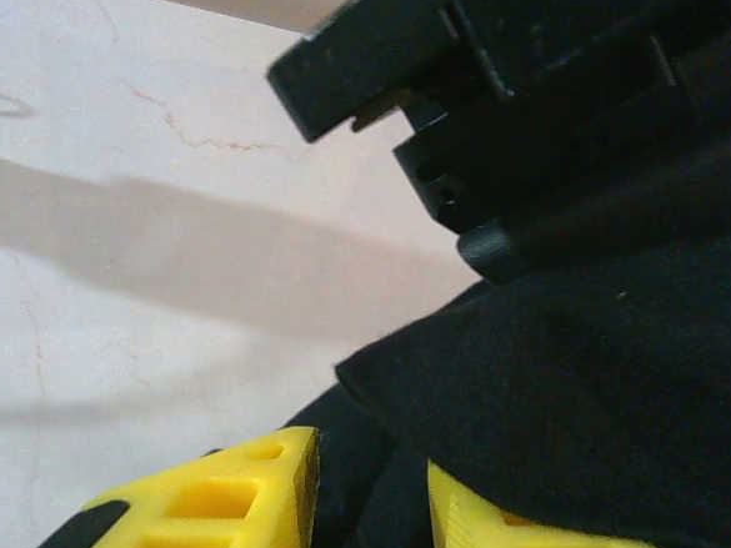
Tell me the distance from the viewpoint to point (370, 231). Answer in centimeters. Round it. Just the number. 45
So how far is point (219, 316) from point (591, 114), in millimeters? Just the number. 305
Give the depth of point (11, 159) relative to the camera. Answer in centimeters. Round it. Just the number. 34
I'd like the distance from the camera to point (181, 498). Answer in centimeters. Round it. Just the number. 7
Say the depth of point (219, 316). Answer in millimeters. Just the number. 342
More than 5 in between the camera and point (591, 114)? No
